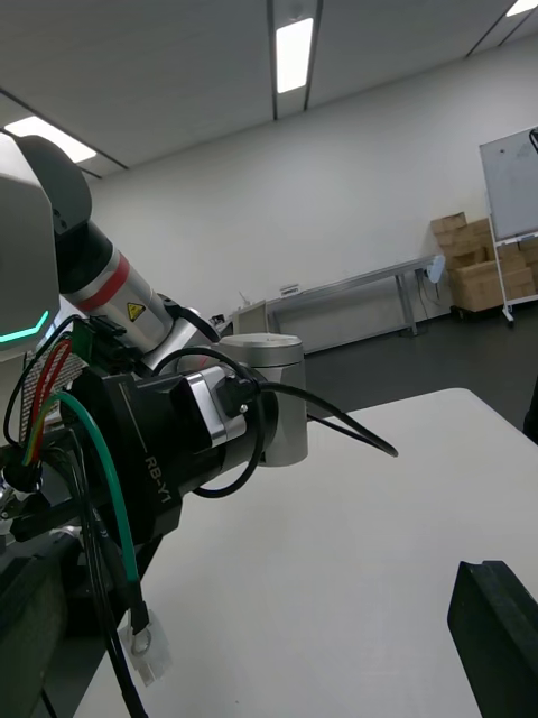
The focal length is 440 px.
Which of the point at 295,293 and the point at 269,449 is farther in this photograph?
the point at 295,293

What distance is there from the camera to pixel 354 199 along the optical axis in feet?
17.34

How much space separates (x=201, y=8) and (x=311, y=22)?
38.72 inches

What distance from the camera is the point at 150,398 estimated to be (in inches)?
11.59

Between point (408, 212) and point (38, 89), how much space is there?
3954 mm

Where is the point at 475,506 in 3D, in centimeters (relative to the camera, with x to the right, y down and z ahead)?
(33.5, 23.0, 68.7)

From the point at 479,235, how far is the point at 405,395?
8.307 feet

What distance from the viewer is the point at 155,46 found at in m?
3.20

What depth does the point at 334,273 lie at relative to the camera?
5439mm

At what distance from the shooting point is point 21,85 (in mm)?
3207

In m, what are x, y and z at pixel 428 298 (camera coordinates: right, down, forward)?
(2.033, -0.751, 5.388)

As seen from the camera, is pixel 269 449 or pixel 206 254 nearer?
pixel 269 449

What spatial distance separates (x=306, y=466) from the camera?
1.00 meters

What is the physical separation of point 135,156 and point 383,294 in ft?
11.24

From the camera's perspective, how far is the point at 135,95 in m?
3.80

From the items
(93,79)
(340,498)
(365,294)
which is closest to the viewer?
(340,498)

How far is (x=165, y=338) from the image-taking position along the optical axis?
2.009 feet

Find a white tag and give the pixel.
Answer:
(147, 649)
